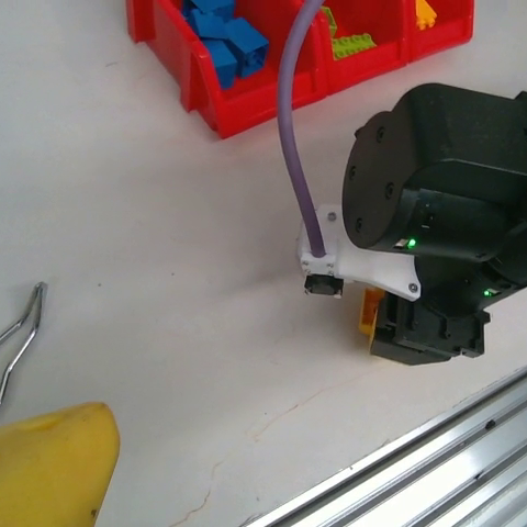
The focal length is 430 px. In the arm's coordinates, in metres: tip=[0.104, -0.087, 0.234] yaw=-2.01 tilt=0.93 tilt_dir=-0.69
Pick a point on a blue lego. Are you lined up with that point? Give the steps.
Blue lego: at (205, 24)
Spot straight below the gripper: (224, 453)
Offset right in the picture ~ -0.053 m
Offset up in the picture ~ 0.343 m
Picture right, in the arm's axes = (cos(yaw), sin(yaw)) = (cos(-2.01), sin(-2.01)) = (-0.425, -0.905)
Picture up, in the arm's axes = (-sin(yaw), cos(yaw)) = (0.905, -0.425)
Move = offset right * picture right + offset up * picture up = -0.053 * (-0.425, -0.905) + 0.343 * (0.905, -0.425) = (0.333, -0.098) m
Target = tip + move = (0.104, -0.087) + (0.333, -0.098) = (0.437, -0.185) m
Length of the move = sqrt(0.333**2 + (-0.098)**2) = 0.347 m
Lined up (within 0.02 m)? 0.347 >= 0.02, so no
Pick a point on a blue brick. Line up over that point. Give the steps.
Blue brick: at (247, 43)
Spot straight below the gripper: (224, 453)
Offset right in the picture ~ -0.015 m (measured in the arm's xy plane; from this camera angle, the point appears right of the landing spot)
Offset up in the picture ~ 0.347 m
Picture right, in the arm's axes = (cos(yaw), sin(yaw)) = (cos(-2.01), sin(-2.01)) = (-0.425, -0.905)
Picture up, in the arm's axes = (-sin(yaw), cos(yaw)) = (0.905, -0.425)
Move = offset right * picture right + offset up * picture up = -0.015 * (-0.425, -0.905) + 0.347 * (0.905, -0.425) = (0.320, -0.134) m
Target = tip + move = (0.104, -0.087) + (0.320, -0.134) = (0.424, -0.221) m
Length of the move = sqrt(0.320**2 + (-0.134)**2) = 0.347 m
Lined up before moving (within 0.02 m)? 0.347 >= 0.02, so no
